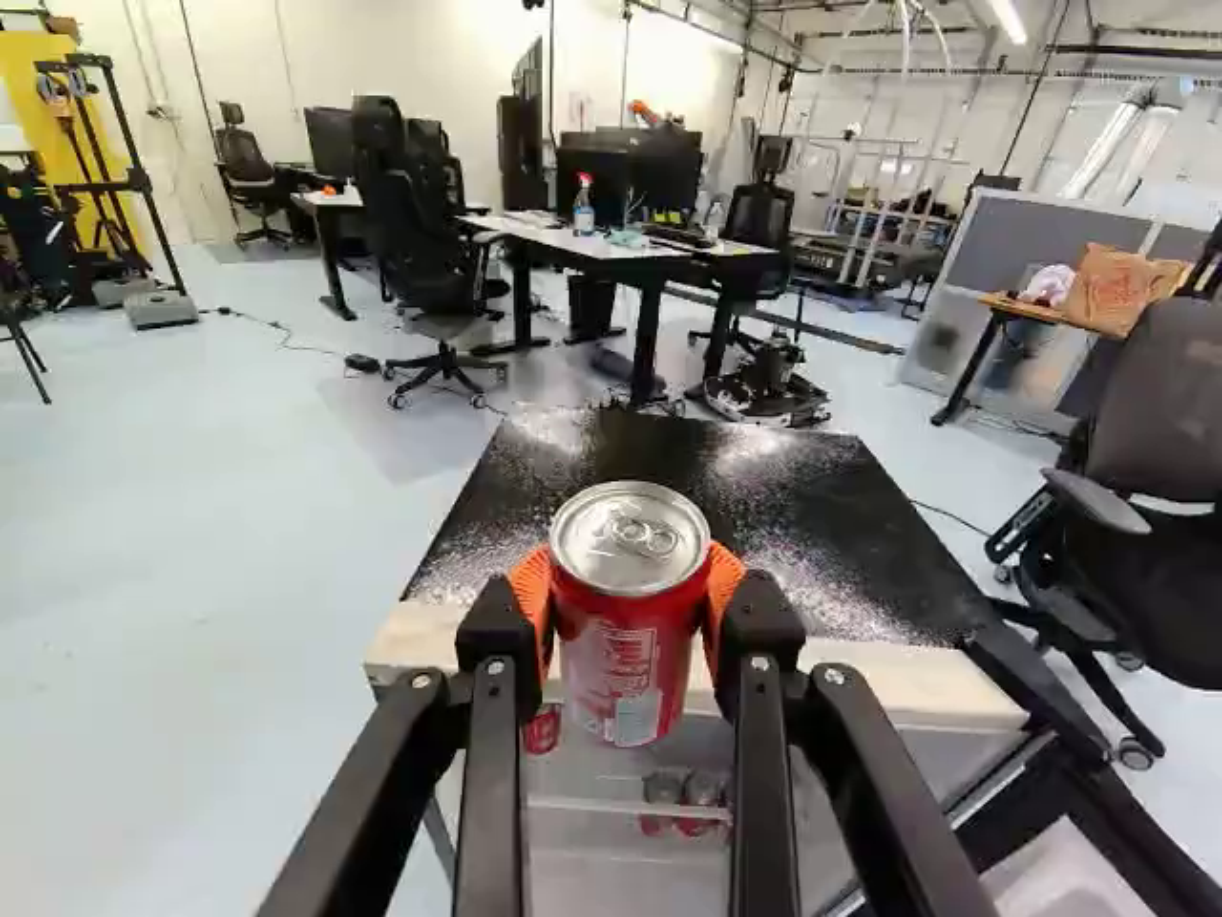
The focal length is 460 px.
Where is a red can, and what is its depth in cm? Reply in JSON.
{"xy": [631, 539], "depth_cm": 16.6}
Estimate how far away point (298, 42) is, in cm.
414.7
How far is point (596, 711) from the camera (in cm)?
18.4
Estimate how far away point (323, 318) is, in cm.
322.0
